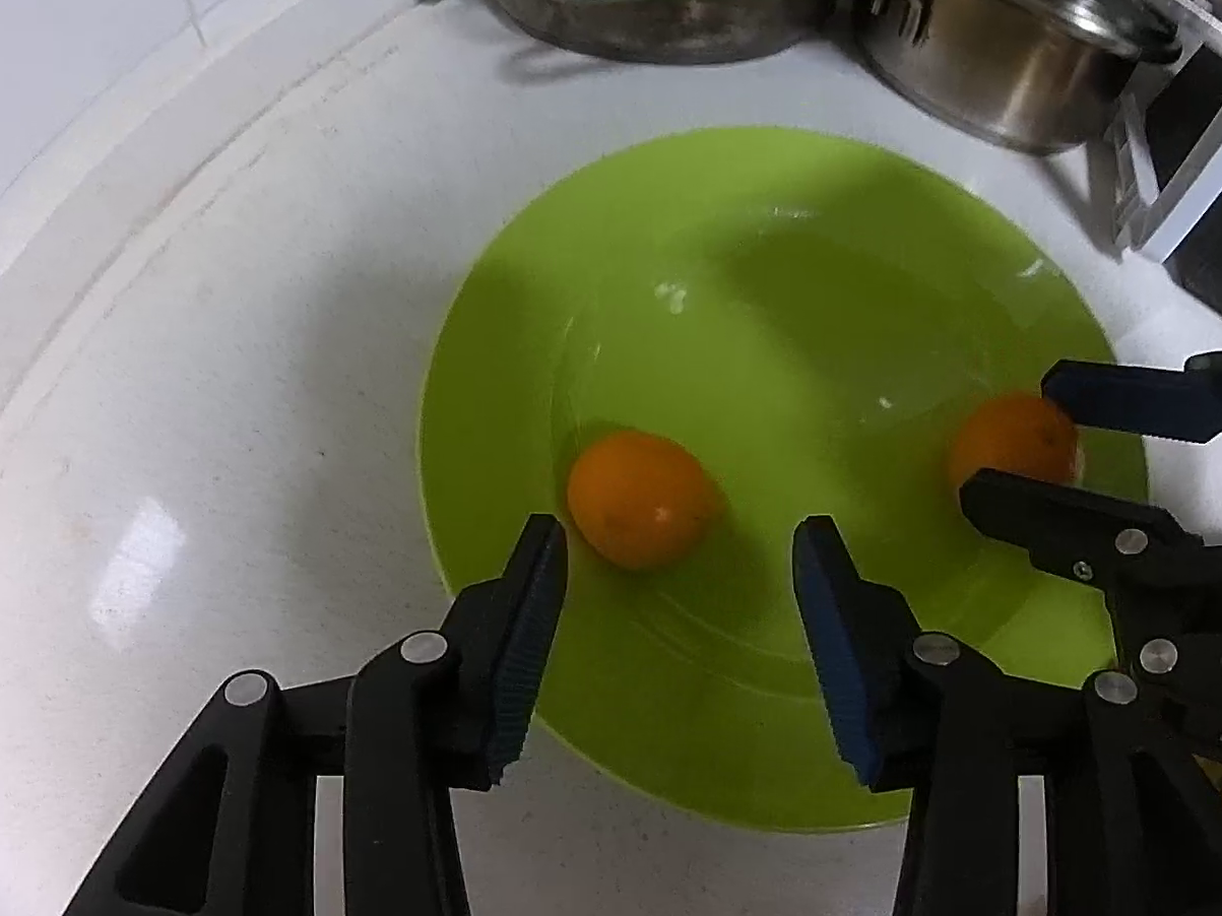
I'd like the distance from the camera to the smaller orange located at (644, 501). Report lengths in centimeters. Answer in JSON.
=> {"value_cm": 13.4}
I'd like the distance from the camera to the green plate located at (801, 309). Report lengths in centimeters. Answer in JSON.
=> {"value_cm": 19.8}
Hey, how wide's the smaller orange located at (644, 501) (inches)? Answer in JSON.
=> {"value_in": 1.3}
